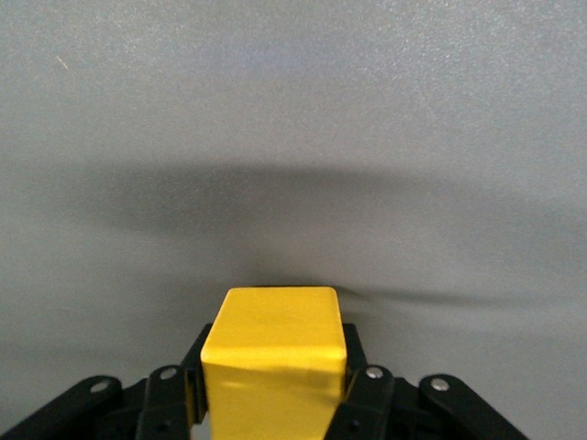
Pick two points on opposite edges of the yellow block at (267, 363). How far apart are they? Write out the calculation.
True span ~ 4.7 cm
Edge pixels: (203, 363), (345, 363)
Span in pixels = 345 - 203 = 142 px
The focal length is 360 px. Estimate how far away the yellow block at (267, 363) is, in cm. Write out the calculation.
Distance = focal length * true span / span in pixels = 360 * 4.7 / 142 = 11.9 cm
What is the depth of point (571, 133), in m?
0.14
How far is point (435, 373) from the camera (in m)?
0.17
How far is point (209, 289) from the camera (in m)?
0.17
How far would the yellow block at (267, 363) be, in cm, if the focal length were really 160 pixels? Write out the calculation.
Distance = focal length * true span / span in pixels = 160 * 4.7 / 142 = 5.3 cm
